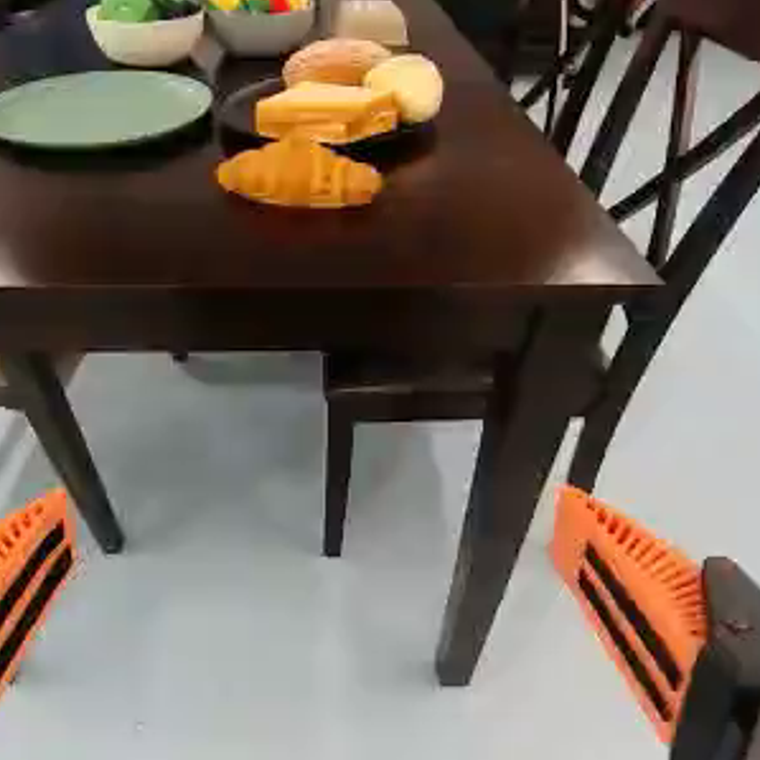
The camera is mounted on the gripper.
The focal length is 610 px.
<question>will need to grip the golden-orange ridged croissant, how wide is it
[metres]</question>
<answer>About 0.06 m</answer>
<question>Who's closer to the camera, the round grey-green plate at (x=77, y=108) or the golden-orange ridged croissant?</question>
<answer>The golden-orange ridged croissant</answer>
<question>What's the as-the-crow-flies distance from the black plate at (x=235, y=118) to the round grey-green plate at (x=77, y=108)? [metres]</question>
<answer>About 0.19 m</answer>
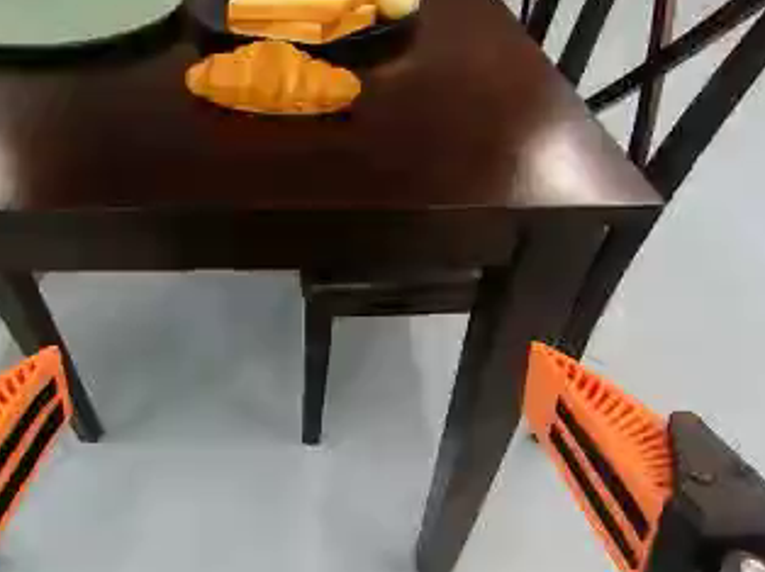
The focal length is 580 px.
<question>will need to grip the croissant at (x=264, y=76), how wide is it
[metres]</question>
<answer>About 0.06 m</answer>
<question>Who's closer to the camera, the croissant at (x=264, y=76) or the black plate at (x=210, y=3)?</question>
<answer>The croissant</answer>
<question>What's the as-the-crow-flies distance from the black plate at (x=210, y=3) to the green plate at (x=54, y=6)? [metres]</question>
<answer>About 0.17 m</answer>
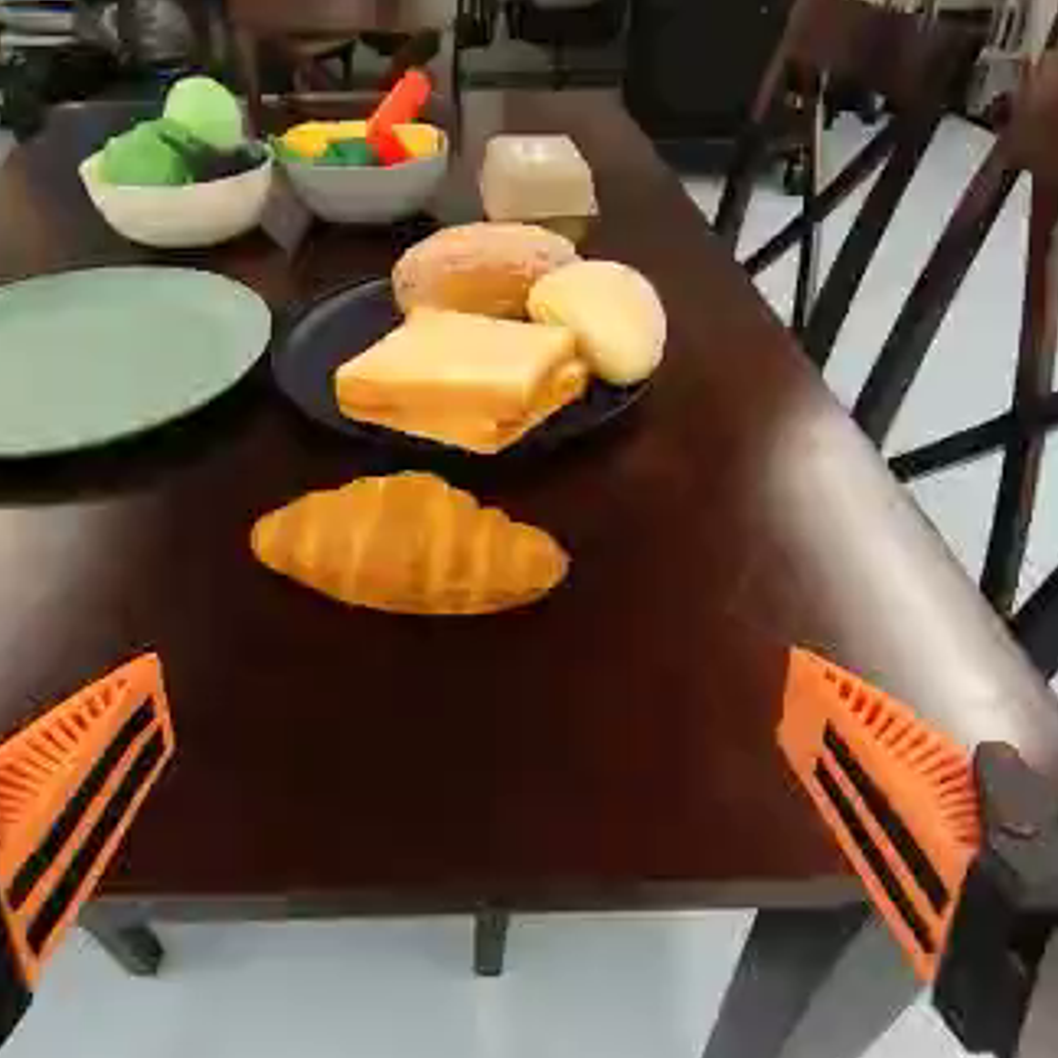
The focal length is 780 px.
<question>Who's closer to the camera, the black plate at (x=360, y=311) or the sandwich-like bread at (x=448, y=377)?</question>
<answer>The sandwich-like bread</answer>
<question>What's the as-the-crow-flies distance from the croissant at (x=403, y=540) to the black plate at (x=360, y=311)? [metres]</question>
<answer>About 0.29 m</answer>
